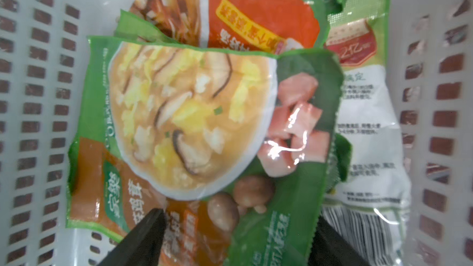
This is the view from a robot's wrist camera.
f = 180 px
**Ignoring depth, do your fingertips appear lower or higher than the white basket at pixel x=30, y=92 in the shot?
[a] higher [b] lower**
b

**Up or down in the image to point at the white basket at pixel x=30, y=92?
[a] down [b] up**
b

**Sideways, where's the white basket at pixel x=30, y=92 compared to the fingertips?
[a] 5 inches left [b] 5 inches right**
a

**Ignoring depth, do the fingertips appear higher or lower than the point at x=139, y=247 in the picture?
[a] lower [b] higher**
b

